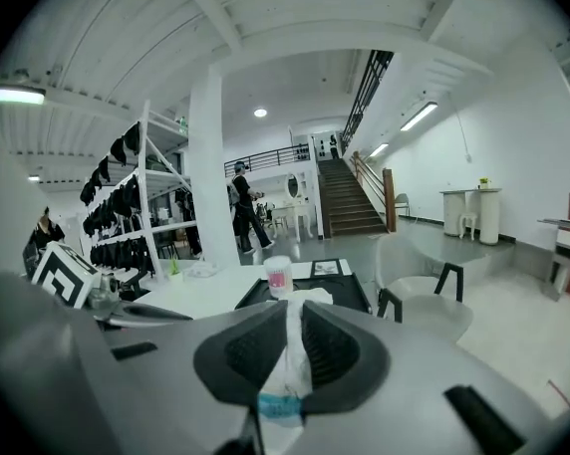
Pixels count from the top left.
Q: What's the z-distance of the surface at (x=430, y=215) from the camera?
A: Approx. 2598 millimeters
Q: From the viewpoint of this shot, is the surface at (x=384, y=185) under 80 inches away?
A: Nope
